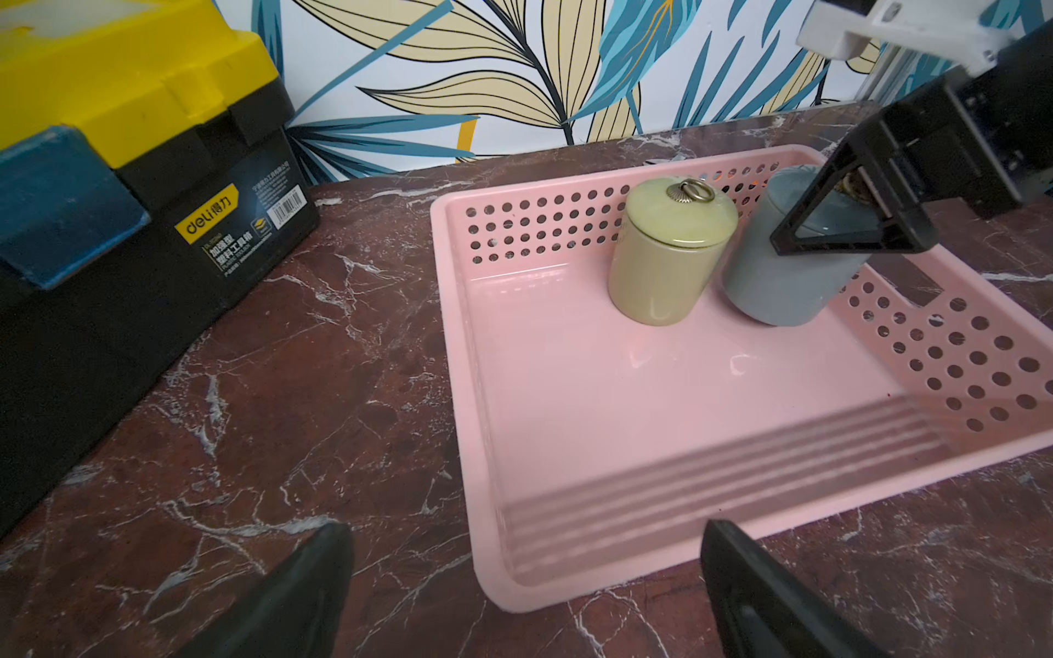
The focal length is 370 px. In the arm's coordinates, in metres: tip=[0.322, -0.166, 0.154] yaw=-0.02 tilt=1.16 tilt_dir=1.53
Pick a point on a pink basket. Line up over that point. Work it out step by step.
Pink basket: pixel (630, 430)
Where the gripper would land: (520, 575)
Gap right in the picture ~ 0.080 m
Gap up in the picture ~ 0.093 m
Picture right, in the arm's axes = (cos(yaw), sin(yaw)) = (cos(-0.02), sin(-0.02)) = (1.000, -0.020)
Picture up, in the arm's axes = (-sin(yaw), cos(yaw)) = (0.020, 1.000)
Move = gap right * picture right + gap up * picture up = 0.080 * (1.000, -0.020) + 0.093 * (0.020, 1.000) = (0.082, 0.091) m
New position = tip + move = (0.322, -0.166) + (0.082, 0.091) = (0.404, -0.075) m
Distance to move = sqrt(0.082**2 + 0.091**2) = 0.122 m
Lined up already (within 0.02 m)? 0.122 >= 0.02, so no
